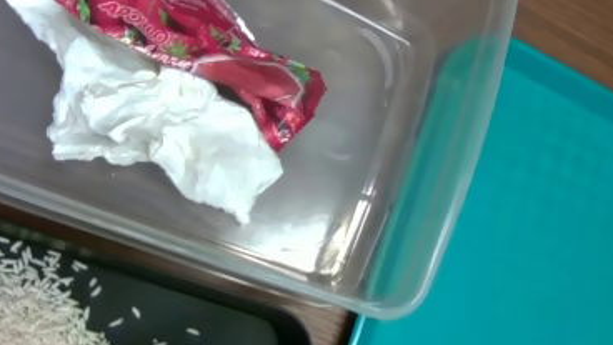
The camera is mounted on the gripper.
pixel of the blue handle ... not in frame
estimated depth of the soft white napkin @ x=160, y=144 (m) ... 0.279
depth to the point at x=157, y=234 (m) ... 0.205
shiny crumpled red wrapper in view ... yes
